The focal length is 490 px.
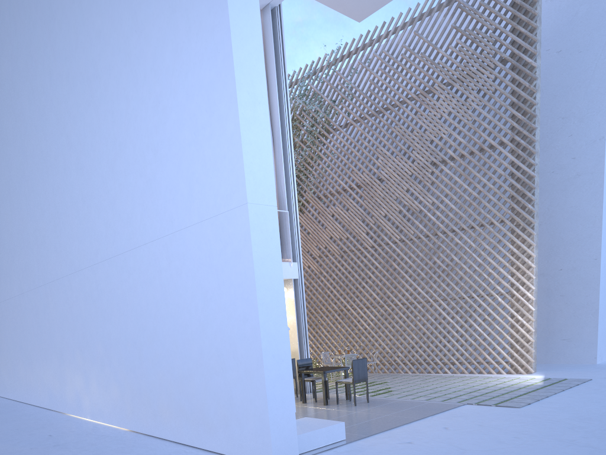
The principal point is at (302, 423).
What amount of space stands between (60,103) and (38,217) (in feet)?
4.16

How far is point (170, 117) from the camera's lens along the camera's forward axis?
2780 mm

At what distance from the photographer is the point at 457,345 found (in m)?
5.93

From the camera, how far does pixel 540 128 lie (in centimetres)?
579

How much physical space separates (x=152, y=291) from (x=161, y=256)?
0.28 metres

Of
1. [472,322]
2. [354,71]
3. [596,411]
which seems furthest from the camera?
[354,71]

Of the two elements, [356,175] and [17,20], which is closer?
[17,20]

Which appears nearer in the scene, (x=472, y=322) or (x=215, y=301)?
(x=215, y=301)

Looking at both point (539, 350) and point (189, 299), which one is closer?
point (189, 299)

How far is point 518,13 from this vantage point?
4813 millimetres

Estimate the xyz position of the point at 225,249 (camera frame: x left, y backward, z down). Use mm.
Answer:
(419, -2643, -945)

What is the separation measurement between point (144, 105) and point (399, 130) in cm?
391

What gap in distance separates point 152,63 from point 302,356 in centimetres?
300

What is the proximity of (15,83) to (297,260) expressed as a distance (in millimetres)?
3068

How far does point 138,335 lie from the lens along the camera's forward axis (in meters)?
3.66

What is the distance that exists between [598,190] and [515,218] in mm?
1168

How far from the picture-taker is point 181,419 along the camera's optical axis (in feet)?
11.2

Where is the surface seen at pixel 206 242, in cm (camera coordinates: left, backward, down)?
(55, -277, -103)

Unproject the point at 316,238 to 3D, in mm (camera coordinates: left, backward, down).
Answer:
(-191, -6973, -2647)

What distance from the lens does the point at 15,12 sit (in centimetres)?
420

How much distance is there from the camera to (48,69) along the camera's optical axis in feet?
12.8

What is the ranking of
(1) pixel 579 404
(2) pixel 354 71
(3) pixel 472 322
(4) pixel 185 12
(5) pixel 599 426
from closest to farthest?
(4) pixel 185 12 < (5) pixel 599 426 < (1) pixel 579 404 < (3) pixel 472 322 < (2) pixel 354 71

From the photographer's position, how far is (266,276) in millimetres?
2552
